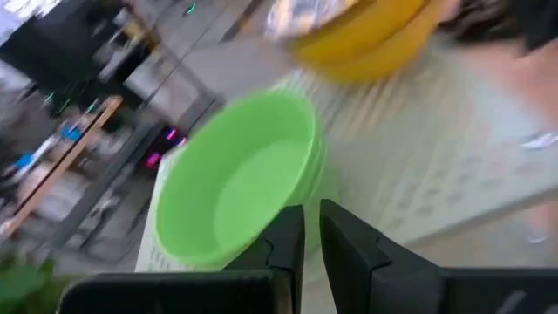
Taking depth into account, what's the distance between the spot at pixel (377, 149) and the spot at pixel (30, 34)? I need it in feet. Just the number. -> 6.0
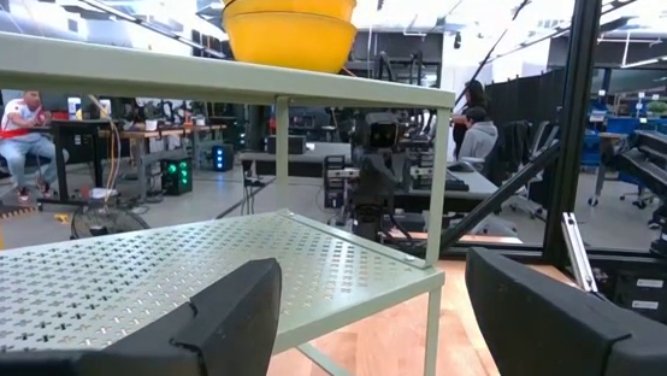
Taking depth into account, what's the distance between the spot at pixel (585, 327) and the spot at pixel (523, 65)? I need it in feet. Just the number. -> 14.5
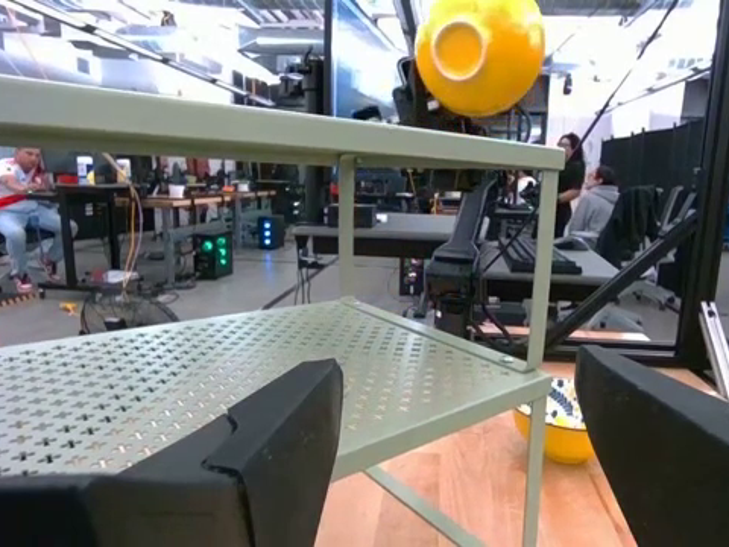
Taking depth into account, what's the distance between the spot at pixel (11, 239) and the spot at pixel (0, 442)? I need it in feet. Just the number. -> 14.2
